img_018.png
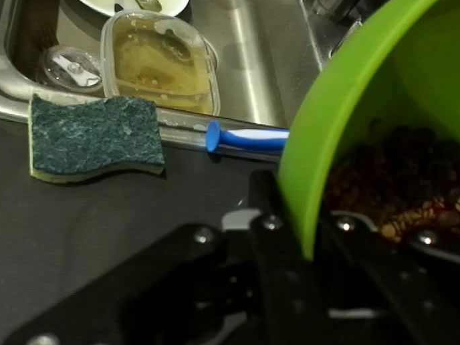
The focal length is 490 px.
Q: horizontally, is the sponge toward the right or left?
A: left
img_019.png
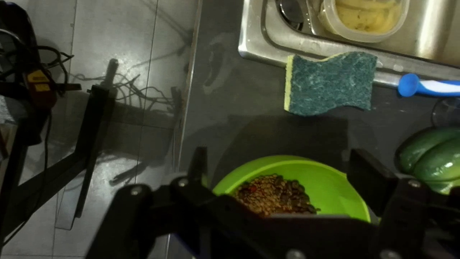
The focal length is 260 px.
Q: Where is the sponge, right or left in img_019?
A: right
